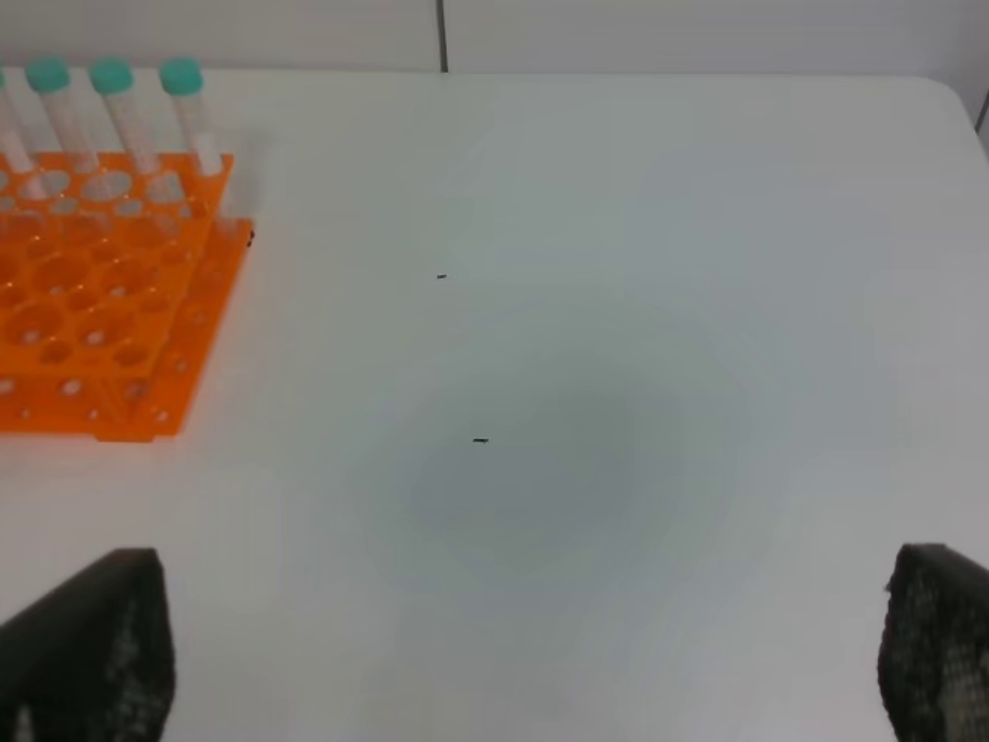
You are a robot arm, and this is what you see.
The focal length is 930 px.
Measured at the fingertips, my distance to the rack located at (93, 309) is 40.6 centimeters.
